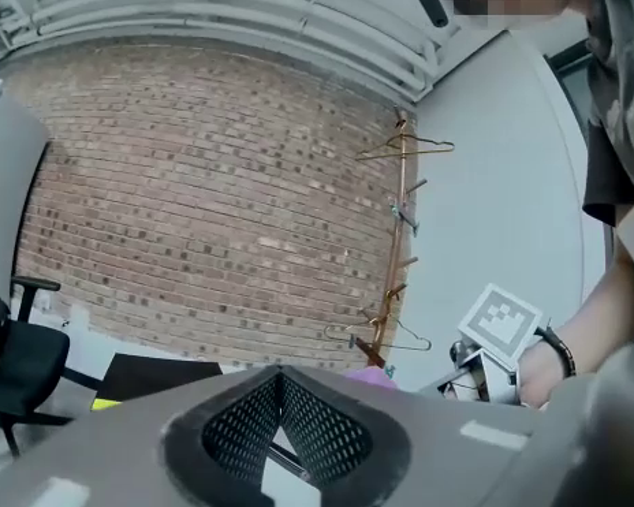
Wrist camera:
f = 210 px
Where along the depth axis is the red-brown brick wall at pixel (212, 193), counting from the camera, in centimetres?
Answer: Roughly 100.4 cm
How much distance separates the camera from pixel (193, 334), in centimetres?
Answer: Roughly 92.0 cm
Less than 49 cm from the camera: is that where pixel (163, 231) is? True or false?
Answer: False
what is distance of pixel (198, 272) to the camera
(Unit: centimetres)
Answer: Roughly 95.5 cm
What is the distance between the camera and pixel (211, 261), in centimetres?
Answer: Roughly 98.3 cm
